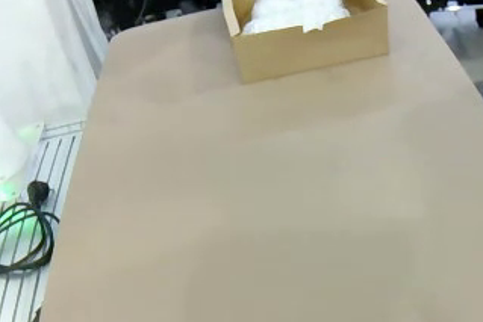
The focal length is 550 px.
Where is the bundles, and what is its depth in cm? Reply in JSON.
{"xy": [296, 8], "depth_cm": 83.8}
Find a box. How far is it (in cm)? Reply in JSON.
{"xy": [311, 49], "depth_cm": 81.6}
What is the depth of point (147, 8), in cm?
283.1
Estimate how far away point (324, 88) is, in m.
0.81
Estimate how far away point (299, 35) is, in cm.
79.8
